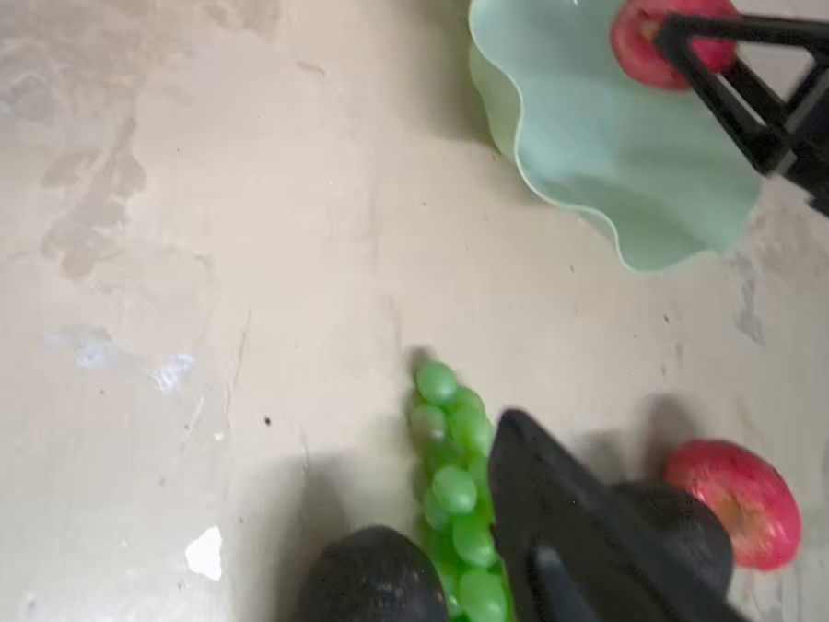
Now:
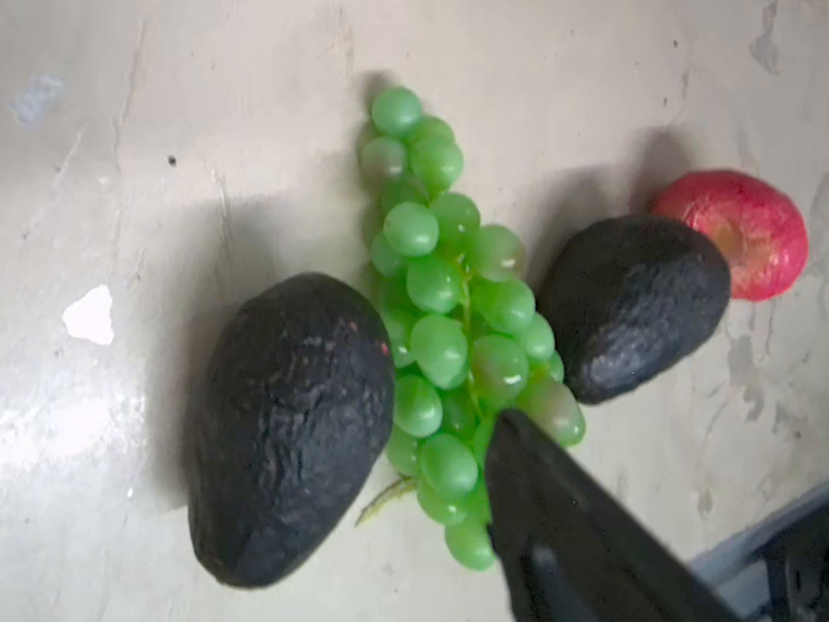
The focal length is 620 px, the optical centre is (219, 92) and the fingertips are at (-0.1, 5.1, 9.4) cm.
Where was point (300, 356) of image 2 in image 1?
[376, 600]
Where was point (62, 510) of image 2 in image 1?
out of view
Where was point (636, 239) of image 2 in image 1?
[644, 506]
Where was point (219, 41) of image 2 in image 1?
[302, 323]
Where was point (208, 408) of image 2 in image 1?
out of view
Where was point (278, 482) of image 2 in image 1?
out of view
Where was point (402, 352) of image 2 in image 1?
[454, 602]
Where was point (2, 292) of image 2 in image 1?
[144, 529]
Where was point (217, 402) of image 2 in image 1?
out of view
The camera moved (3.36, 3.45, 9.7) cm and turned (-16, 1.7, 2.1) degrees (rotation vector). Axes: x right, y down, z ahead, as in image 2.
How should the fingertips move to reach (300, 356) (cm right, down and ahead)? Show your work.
Match in image 1: (376, 600)
Lens distortion: small
Without the rotation = (376, 600) rotated by (16, -1.7, -2.1) degrees = (346, 353)
Shift in x = 346 - 300 = 46 px
Pixels from centre = 346 - 219 = 127 px
Depth = (focal length · move right - pixels from centre · move ahead) / shift = (620 · 3.36 - 127 · 9.7) / 46 = (2083.2 - 1231.9) / 46 = 851.3 / 46 = 18.5 cm
Right of the camera ≈ 2.4 cm
Down from the camera ≈ 7.4 cm
From the fingertips = (right, down, depth) - fingertips = (2.4, 7.4, 18.5) - (-0.1, 5.1, 9.4) = (2.5, 2.3, 9.1) cm
If I closed now, would that point be between the fingertips? no
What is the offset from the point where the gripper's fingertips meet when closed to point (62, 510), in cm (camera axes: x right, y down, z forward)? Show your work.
Match in image 1: out of view, so can't triangulate
Depth by eye ≈ 19.9 cm
Right of the camera ≈ -5.0 cm
Down from the camera ≈ 12.6 cm
From the fingertips = (right, down, depth) - fingertips = (-5.0, 12.6, 19.9) - (-0.1, 5.1, 9.4) = (-4.9, 7.5, 10.5) cm
If I closed now, would that point be between the fingertips? no
